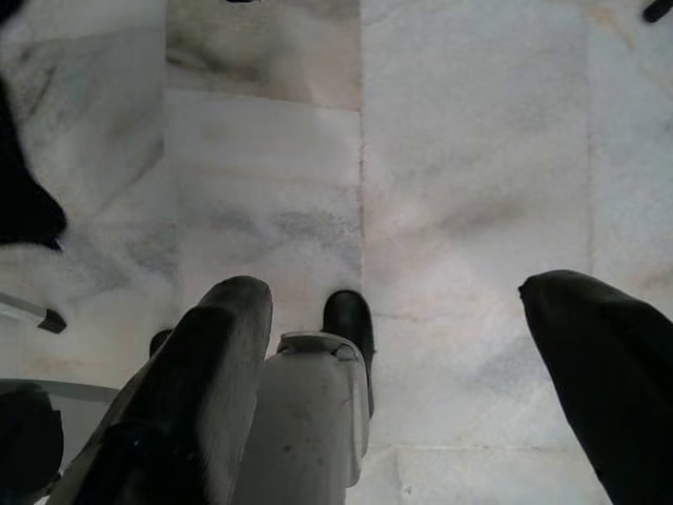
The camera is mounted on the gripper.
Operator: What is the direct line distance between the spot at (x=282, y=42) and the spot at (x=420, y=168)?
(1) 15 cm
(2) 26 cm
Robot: 2
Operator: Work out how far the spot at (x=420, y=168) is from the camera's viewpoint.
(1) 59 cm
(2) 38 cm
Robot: 1
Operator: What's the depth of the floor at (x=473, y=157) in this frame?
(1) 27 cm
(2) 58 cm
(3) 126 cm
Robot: 2
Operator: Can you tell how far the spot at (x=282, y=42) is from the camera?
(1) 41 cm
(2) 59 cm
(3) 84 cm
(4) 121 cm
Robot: 2
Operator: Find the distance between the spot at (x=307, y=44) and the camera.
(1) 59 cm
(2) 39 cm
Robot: 1
